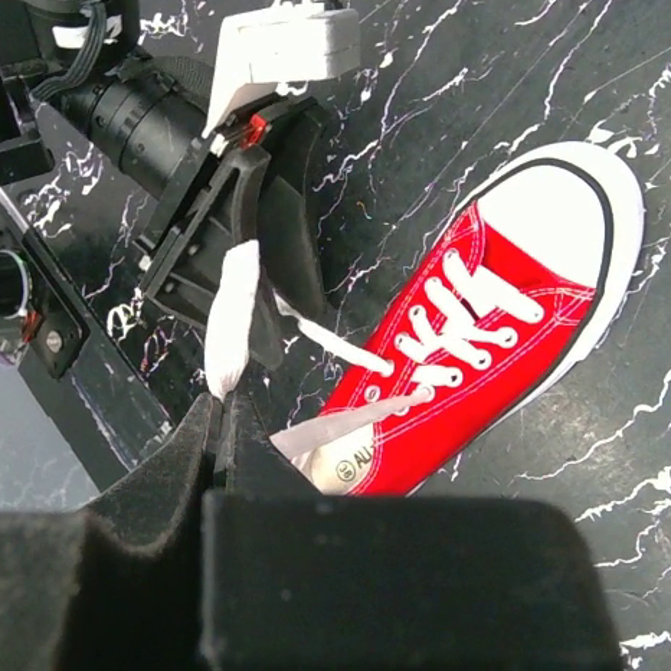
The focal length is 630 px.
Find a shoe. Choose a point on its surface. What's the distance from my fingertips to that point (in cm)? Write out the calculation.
Where the fingertips would meet: at (222, 406), depth: about 14.9 cm
Shoe: at (498, 317), depth: about 29.4 cm
Ahead = object depth - fingertip depth = 29.4 - 14.9 = 14.5 cm
Right of the fingertips: about 12.3 cm
Down from the fingertips: about -2.4 cm
Distance = sqrt(ahead^2 + right^2 + down^2) = sqrt(14.5^2 + 12.3^2 + (-2.4)^2) = 19.2 cm
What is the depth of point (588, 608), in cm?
3.0
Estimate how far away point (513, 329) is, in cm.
29.2
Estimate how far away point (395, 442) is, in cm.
32.0
